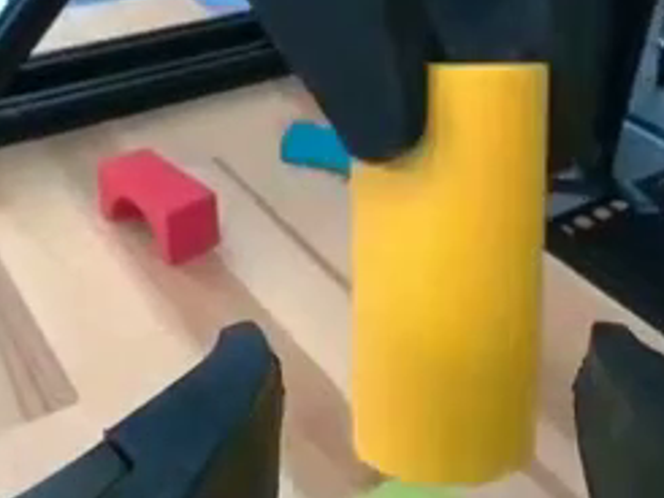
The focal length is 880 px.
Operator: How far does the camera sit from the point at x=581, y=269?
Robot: ~42.5 cm.
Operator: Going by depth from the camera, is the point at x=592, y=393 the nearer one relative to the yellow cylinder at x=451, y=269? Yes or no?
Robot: Yes.
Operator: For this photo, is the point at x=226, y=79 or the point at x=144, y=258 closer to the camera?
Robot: The point at x=144, y=258.
